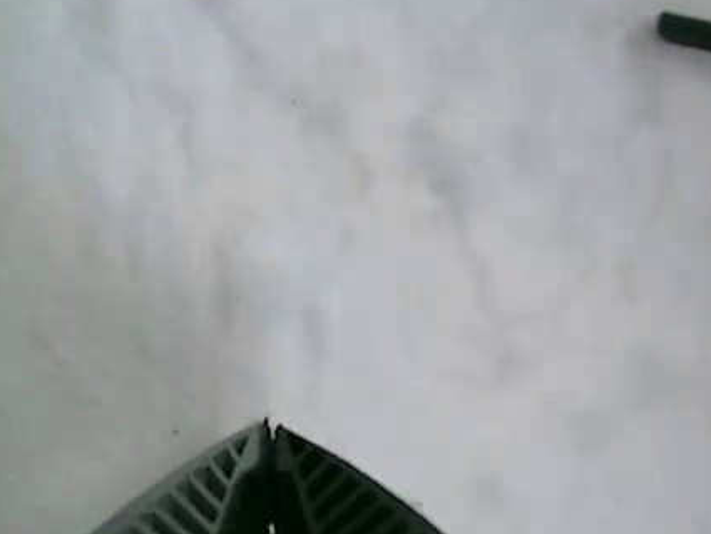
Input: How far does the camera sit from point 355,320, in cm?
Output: That's 13.7 cm.
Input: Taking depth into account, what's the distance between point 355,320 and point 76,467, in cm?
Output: roughly 6.3 cm
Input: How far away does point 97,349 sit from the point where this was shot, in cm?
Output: It's about 14.1 cm away.
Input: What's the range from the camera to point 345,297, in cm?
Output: 13.6 cm.
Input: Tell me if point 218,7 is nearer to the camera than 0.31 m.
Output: Yes
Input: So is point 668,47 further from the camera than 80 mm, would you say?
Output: Yes
